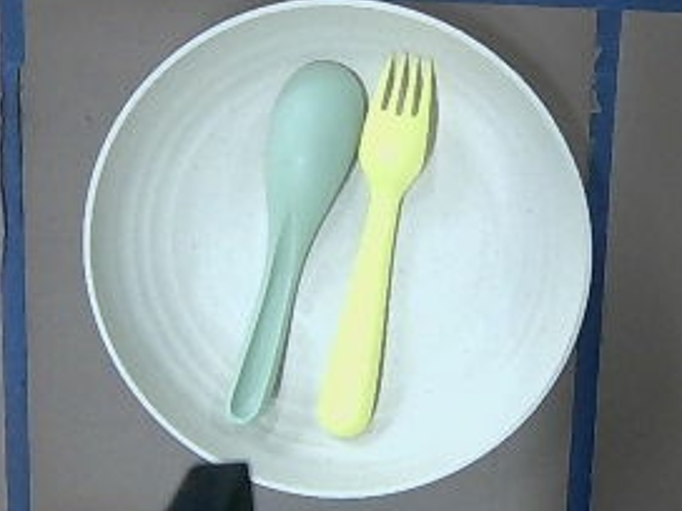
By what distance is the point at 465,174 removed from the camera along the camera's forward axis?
0.47m

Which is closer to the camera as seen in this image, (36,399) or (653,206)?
(653,206)

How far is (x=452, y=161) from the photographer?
472mm

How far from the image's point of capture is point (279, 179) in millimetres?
469

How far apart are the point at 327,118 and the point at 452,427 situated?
13.6 centimetres

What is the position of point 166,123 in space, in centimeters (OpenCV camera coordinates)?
(-6.8, -5.2, 47.6)

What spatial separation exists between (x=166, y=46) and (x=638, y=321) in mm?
222

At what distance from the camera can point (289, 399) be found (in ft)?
1.65

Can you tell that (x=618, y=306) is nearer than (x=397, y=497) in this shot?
Yes

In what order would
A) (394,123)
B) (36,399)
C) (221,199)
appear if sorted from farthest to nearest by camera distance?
(36,399) → (221,199) → (394,123)

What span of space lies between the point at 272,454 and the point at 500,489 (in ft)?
0.32

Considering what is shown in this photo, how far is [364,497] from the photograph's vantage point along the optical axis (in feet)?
1.68

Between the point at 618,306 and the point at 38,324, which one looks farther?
the point at 38,324

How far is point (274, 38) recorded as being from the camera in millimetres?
464

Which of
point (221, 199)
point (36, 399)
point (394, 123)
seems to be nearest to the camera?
point (394, 123)

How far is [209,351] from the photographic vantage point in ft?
1.64

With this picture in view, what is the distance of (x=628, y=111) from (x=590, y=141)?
1.9 cm

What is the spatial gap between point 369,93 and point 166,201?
0.09 metres

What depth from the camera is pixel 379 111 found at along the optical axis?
0.46m

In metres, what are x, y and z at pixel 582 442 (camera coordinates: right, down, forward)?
(0.102, 0.079, 0.491)

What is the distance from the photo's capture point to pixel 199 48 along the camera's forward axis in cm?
46.2

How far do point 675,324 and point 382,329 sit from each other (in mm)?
121

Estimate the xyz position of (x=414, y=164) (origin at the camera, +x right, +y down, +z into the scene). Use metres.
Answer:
(0.029, -0.036, 0.462)
